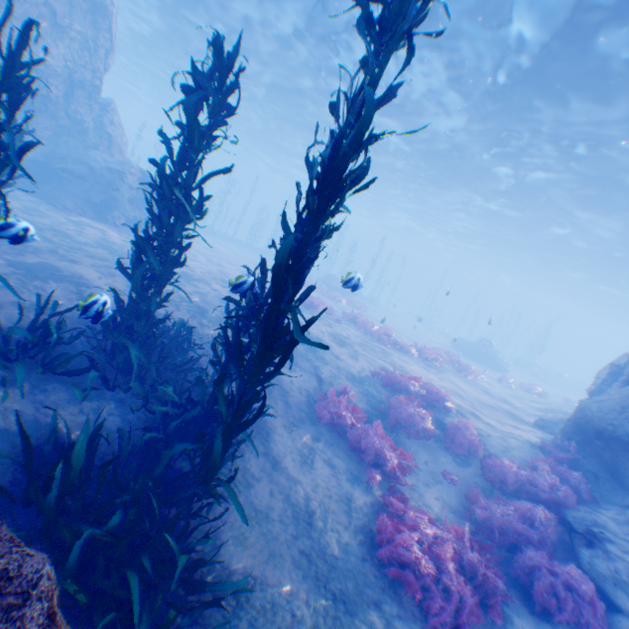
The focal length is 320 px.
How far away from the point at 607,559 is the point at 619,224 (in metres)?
23.9

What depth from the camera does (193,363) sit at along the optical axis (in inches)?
275

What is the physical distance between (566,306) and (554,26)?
200 feet

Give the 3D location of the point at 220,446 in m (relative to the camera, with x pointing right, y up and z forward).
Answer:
(-1.14, -1.61, 3.86)

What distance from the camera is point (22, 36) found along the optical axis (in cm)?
392

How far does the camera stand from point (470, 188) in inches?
1017

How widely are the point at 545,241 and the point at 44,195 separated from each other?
37918 millimetres

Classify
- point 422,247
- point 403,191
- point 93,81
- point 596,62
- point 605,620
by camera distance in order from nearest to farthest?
point 605,620
point 596,62
point 93,81
point 403,191
point 422,247

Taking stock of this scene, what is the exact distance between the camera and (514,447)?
9.18 metres

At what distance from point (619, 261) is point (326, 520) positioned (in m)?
34.9

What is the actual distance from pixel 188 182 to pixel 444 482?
8573mm

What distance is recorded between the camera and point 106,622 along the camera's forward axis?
2.71 meters

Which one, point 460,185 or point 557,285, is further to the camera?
point 557,285

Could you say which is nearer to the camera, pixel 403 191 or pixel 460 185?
pixel 460 185

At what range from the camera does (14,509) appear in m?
3.31

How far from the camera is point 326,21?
14750 mm

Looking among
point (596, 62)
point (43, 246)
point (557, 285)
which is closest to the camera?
point (43, 246)

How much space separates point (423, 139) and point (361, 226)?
50263 mm

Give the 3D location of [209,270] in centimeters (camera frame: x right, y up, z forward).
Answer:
(-502, 212, 1525)

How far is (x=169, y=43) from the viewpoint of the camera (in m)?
23.9

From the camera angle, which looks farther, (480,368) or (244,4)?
(480,368)

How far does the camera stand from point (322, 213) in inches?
143

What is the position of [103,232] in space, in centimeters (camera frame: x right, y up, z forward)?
(-877, 340, 1320)
